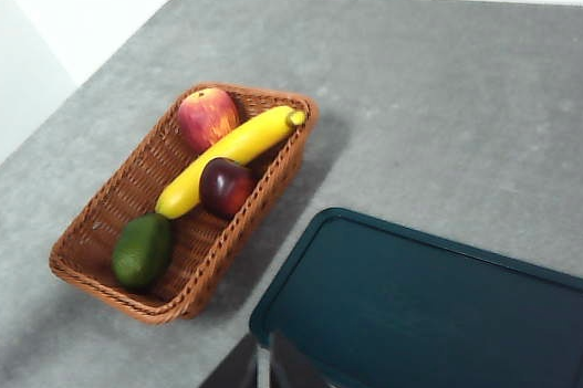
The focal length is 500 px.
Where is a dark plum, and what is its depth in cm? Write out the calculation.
Position in the image: (227, 185)
Opposite edges: (210, 212), (237, 164)
Size in pixels = sqrt((237 - 210)^2 + (212 - 164)^2) = 55 px
Real size: about 5.7 cm
Distance = focal length * real size / size in pixels = 500 * 5.7 / 55 = 51.8 cm
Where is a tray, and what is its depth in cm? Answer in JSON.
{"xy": [429, 343], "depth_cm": 40.5}
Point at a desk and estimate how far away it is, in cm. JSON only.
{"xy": [429, 98], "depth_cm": 56.9}
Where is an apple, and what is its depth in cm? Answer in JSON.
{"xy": [206, 116], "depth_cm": 56.4}
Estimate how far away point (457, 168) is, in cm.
50.0
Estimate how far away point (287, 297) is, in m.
0.472
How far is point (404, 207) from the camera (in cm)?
49.4
